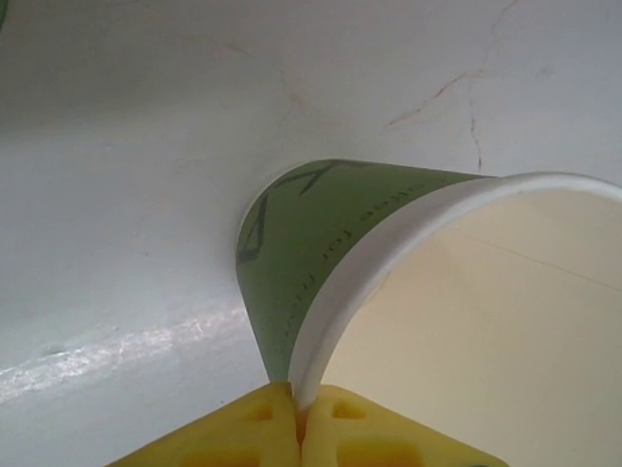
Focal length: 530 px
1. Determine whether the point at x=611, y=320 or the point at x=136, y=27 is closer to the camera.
The point at x=611, y=320.
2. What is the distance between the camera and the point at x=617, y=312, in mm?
121 mm.
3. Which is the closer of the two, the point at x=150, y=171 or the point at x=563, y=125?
The point at x=150, y=171.
